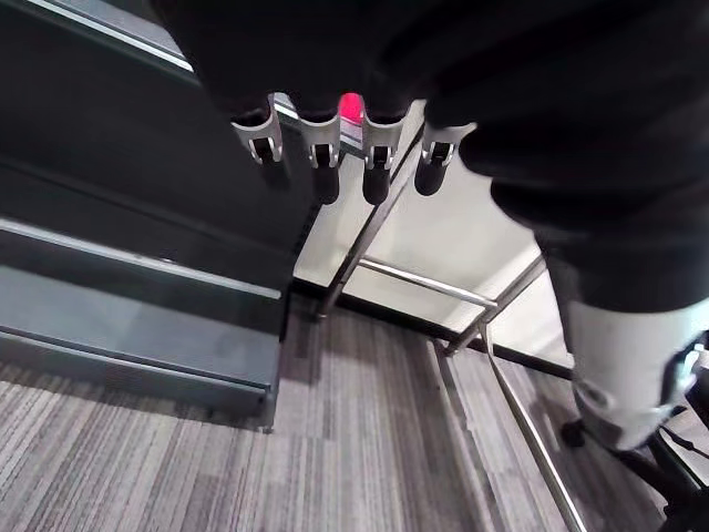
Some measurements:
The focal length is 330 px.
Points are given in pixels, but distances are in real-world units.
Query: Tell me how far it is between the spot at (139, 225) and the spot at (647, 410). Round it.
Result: about 30 inches
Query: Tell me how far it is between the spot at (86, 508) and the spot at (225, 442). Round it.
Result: about 7 inches
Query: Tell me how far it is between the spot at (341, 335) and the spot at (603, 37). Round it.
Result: about 34 inches
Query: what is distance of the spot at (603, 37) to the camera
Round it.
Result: about 2 inches
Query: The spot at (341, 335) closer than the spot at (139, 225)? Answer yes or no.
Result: no
